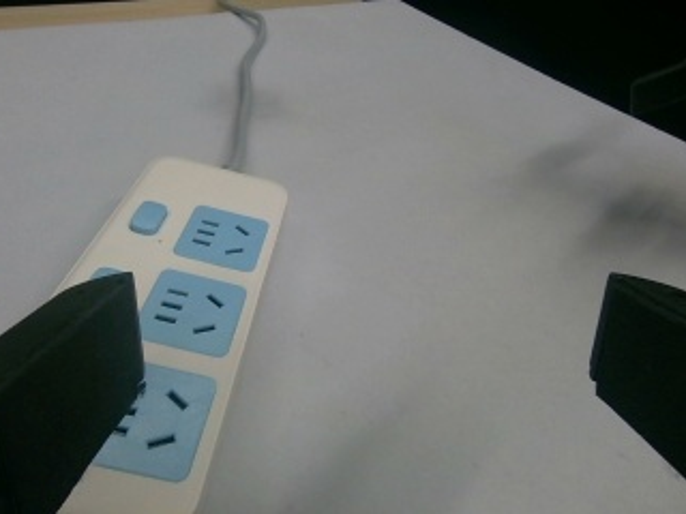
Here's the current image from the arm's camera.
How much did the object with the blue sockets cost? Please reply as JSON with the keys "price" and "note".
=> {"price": null, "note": "The price can't be told from the photo."}
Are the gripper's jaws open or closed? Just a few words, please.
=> Open, with nothing between them
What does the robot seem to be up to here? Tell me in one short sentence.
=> The gripper seems to be approaching a power strip lying on a table, though its exact task isn't clear.
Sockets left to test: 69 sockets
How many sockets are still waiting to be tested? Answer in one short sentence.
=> There are 69 sockets left to test.
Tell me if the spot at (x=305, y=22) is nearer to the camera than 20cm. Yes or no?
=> No.
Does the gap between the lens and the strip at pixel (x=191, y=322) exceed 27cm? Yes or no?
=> No.
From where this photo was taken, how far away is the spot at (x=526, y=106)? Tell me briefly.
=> Somewhere near 46.8cm.
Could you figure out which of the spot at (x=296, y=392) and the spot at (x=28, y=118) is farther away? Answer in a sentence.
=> The spot at (x=28, y=118) lies farther out.
